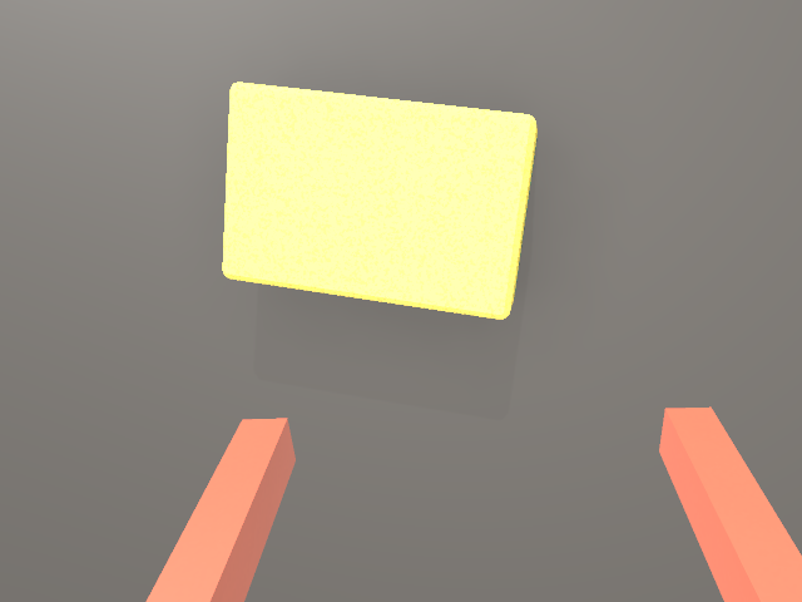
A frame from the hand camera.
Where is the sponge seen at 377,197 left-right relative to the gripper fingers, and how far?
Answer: 3.1 centimeters to the left
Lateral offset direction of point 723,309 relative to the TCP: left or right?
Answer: right
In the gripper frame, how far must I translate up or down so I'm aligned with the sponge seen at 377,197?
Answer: 1.2 centimeters up
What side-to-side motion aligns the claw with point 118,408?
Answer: 15.4 centimeters to the left
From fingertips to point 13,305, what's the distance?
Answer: about 25.0 centimeters
